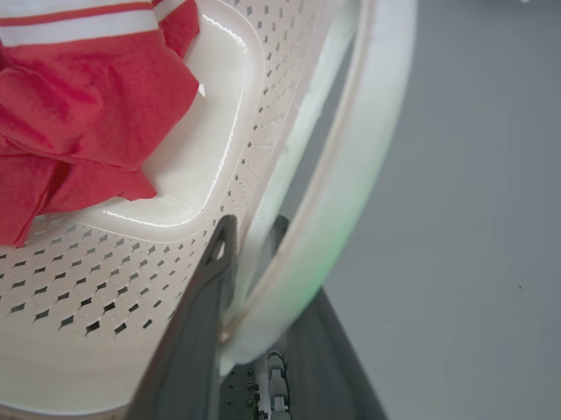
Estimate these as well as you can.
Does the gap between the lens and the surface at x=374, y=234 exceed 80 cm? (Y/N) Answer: N
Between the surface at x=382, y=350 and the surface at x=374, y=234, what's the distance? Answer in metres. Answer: about 0.167 m
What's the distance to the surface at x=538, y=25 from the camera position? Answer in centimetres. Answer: about 41.7 cm
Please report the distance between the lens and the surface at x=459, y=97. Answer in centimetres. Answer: about 41.6 cm
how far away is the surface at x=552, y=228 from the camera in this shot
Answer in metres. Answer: about 0.442 m
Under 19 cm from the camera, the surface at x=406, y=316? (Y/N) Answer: N
